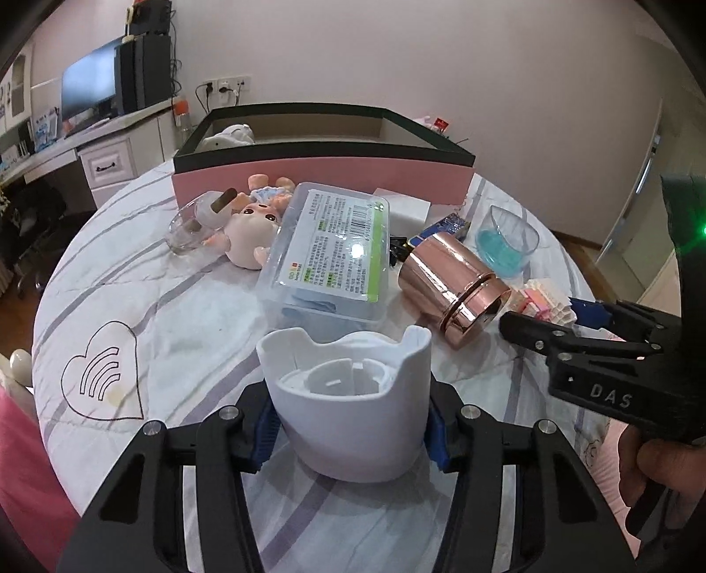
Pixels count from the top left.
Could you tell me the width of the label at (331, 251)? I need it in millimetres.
44mm
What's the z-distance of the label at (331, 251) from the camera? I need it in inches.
5.1in
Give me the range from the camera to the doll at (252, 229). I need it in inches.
5.8in
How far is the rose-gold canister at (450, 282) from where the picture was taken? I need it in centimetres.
13.1cm
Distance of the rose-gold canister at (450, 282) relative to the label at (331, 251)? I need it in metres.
0.062m
